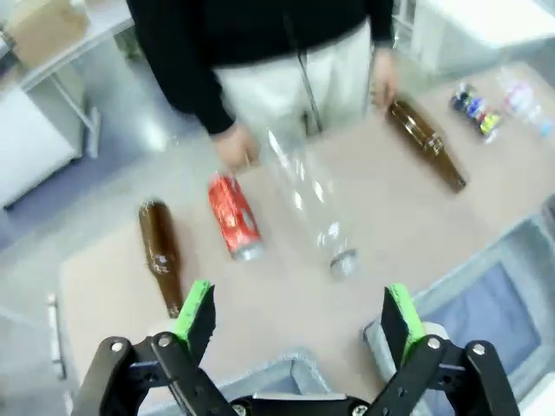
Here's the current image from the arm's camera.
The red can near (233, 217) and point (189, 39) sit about twenty-nine centimetres from each other.
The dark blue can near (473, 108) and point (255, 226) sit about forty-six centimetres from each other.
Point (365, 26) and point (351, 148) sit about twenty-nine centimetres from each other.
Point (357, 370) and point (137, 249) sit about forty-one centimetres from each other.
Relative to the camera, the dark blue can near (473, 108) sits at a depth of forty-nine centimetres.
